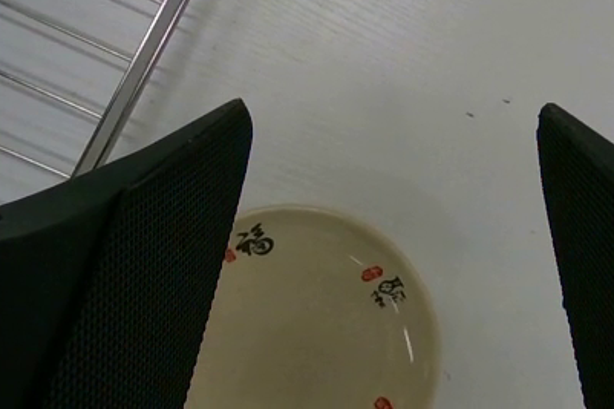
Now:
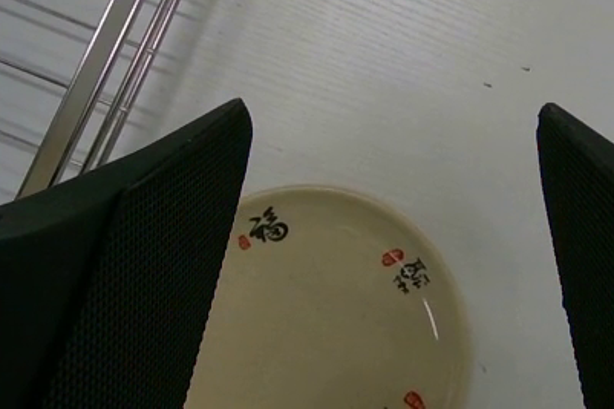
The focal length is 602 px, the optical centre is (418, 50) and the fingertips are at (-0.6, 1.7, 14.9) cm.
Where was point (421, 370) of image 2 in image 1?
[392, 377]
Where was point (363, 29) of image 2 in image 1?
[355, 53]
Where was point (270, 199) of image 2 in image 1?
[257, 217]
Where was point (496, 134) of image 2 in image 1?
[476, 160]
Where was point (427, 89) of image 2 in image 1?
[413, 115]
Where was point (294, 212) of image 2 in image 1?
[280, 229]
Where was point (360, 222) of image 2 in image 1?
[342, 240]
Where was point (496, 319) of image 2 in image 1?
[464, 331]
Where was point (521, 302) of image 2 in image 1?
[487, 315]
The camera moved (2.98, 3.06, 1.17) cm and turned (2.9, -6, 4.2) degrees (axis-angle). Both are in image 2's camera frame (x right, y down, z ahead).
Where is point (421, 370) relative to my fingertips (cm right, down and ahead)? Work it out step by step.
In image 1: (392, 377)
Lens distortion: small
Without the rotation = (392, 377) rotated by (-2.9, 6, -4.2) degrees = (481, 417)
Parallax in x = 481 − 421 = 60 px
Pixels from centre = 481 − 418 = 63 px
Depth = (focal length × move right − pixels from centre × move ahead) / parallax = (602 × 2.98 − 63 × 1.17) / 60 = (1793.96 − 73.71) / 60 = 1720.25 / 60 = 28.7 cm
Right of the camera ≈ 0.2 cm
Down from the camera ≈ 15.4 cm
Offset = (right, down, depth) − fingertips = (0.2, 15.4, 28.7) − (-0.6, 1.7, 14.9) = (0.8, 13.7, 13.8) cm
Between the fingers? no
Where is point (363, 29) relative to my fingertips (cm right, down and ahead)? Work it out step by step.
In image 1: (355, 53)
Lens distortion: small
Without the rotation = (355, 53) rotated by (-2.9, 6, -4.2) degrees = (420, 86)
Parallax in x = 420 − 363 = 57 px
Pixels from centre = 420 − 418 = 2 px
Depth = (focal length × move right − pixels from centre × move ahead) / parallax = (602 × 2.98 − 2 × 1.17) / 57 = (1793.96 − 2.34) / 57 = 1791.62 / 57 = 31.4 cm
Right of the camera = (x − centre x) × depth / focal length = (363 − 418) × 31.4 / 602 = -2.9 cm
Down from the camera = (y − centre y) × depth / focal length = (29 − 50) × 31.4 / 602 = -1.1 cm
Offset = (right, down, depth) − fingertips = (-2.9, -1.1, 31.4) − (-0.6, 1.7, 14.9) = (-2.3, -2.8, 16.5) cm
Between the fingers? no
